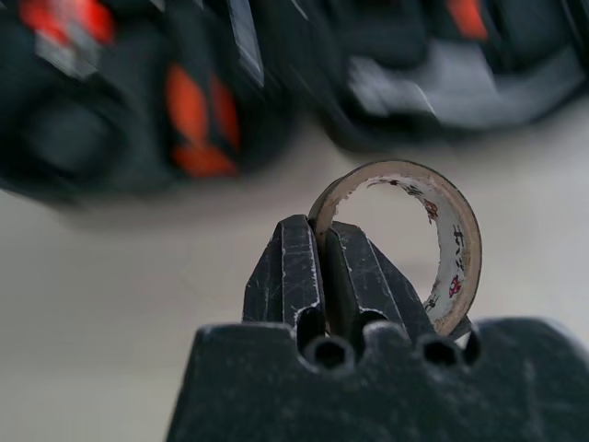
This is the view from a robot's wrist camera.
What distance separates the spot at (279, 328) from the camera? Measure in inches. 2.4in
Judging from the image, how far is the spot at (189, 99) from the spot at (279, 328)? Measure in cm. 14.3cm
